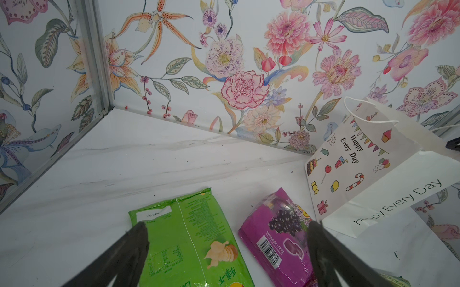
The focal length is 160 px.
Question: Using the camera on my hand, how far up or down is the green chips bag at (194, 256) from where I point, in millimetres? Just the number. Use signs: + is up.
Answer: -204

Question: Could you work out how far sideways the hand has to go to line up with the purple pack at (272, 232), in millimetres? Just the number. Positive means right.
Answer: +85

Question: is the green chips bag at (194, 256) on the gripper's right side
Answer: No

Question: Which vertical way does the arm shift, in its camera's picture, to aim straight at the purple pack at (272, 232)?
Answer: down

